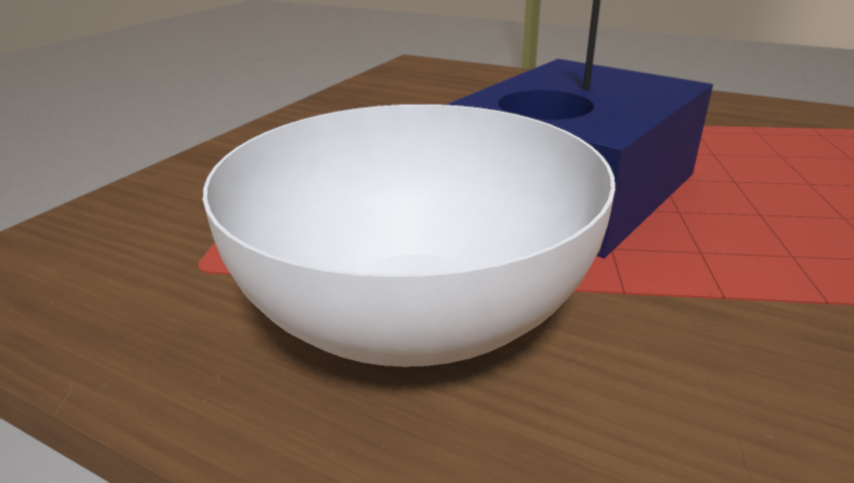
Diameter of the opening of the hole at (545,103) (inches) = 2.1
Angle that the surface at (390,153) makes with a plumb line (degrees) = 15
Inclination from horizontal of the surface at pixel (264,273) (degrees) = 88
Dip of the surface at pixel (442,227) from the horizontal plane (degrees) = 41
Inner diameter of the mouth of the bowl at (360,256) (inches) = 6.0
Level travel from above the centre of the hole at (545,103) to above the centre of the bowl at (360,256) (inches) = 5.1
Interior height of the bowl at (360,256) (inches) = 2.5
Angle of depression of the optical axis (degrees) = 31
